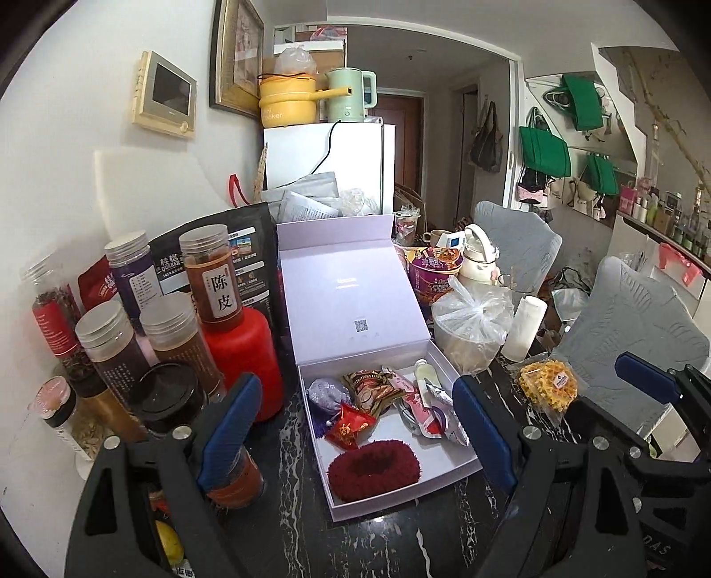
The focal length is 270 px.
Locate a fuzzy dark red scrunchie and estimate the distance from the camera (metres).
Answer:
[373, 473], 0.257 metres

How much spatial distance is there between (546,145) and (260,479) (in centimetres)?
221.9

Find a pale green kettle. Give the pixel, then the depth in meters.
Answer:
(347, 80), 0.800 meters

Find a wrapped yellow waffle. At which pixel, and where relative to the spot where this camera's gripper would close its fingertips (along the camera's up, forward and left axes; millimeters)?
(549, 384), offset (-101, 214, -316)

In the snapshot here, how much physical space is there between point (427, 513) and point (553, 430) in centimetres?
25.0

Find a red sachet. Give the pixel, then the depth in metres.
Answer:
(349, 429), 0.318 metres

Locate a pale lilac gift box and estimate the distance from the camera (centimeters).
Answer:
[348,296], 46.2 centimeters

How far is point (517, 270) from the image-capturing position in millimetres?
721

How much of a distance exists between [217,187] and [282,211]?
248mm

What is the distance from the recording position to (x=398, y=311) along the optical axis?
461 mm

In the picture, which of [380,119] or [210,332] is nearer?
[210,332]

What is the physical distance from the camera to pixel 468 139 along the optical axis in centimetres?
246.2

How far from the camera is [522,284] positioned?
69.0cm

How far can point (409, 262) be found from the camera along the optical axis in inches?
23.95

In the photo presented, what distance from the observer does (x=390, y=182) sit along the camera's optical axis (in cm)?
103.0

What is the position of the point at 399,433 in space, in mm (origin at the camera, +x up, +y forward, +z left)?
(-187, 350, -64)

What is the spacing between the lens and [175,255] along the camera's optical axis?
0.318m

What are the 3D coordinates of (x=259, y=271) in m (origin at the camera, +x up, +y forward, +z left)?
(0.046, 0.403, 0.146)

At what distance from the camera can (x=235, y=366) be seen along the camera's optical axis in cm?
29.9

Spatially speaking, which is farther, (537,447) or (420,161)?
(420,161)

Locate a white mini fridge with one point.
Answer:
[347,164]

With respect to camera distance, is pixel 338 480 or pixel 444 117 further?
pixel 444 117

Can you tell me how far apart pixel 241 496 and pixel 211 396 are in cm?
12.3
